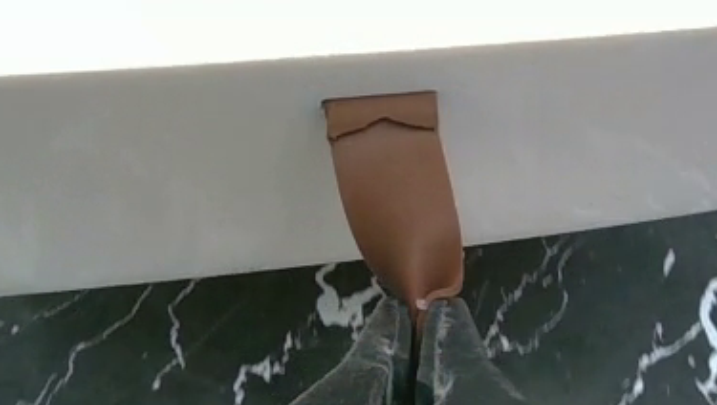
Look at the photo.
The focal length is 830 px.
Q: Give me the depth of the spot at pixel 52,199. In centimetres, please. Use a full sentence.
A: Looking through the camera, the spot at pixel 52,199 is about 15.8 centimetres away.
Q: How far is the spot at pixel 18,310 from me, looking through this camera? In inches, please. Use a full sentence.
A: The depth of the spot at pixel 18,310 is 10.7 inches.
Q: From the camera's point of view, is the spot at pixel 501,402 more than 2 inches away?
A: Yes.
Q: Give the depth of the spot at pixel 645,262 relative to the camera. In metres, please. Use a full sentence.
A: The camera sees the spot at pixel 645,262 at a depth of 0.286 metres.
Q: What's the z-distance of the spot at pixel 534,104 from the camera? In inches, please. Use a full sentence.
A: The spot at pixel 534,104 sits 5.9 inches from the camera.
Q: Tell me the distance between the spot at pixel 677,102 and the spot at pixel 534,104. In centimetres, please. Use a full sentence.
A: The spot at pixel 677,102 and the spot at pixel 534,104 are 3.0 centimetres apart.
